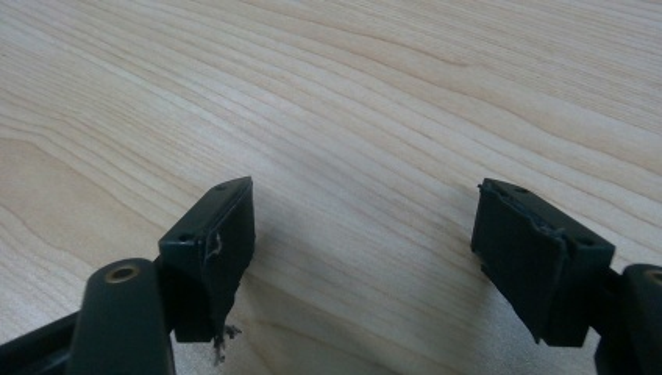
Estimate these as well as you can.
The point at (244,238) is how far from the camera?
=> 85 mm
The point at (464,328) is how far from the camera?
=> 98 mm
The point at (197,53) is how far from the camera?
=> 150 mm
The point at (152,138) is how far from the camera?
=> 130 mm
